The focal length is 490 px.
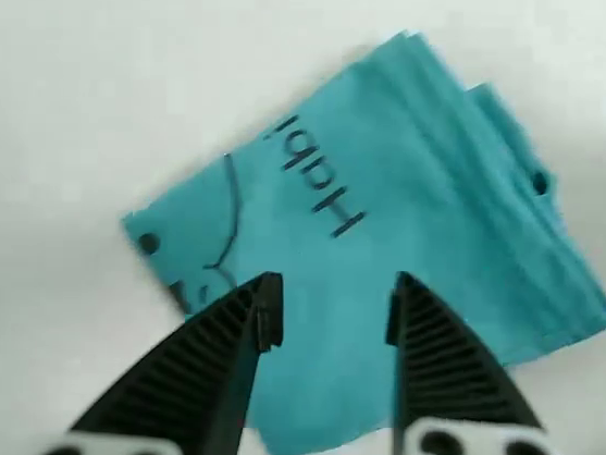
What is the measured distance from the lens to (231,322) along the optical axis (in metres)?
0.11

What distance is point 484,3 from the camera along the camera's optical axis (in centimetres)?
19.9

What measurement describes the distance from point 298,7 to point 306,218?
88 millimetres

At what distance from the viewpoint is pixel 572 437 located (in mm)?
243

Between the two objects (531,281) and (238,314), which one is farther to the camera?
(531,281)

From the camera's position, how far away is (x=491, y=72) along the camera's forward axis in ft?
0.67

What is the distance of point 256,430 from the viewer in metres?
0.24

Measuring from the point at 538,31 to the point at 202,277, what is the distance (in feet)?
0.58

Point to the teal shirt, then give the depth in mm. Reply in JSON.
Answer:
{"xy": [395, 197], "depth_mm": 216}

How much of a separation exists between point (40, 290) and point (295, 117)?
0.473ft

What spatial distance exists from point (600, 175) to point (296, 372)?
160 millimetres

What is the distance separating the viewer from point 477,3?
0.654 ft

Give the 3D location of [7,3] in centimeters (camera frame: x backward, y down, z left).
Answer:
(-20.0, -9.2, 12.2)

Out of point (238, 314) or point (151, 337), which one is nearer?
point (238, 314)

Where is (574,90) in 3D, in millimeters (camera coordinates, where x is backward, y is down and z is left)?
(-206, -57, -113)

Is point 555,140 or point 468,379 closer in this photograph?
point 468,379

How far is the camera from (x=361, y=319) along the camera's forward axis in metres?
0.23

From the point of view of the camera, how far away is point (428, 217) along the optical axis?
8.59 inches
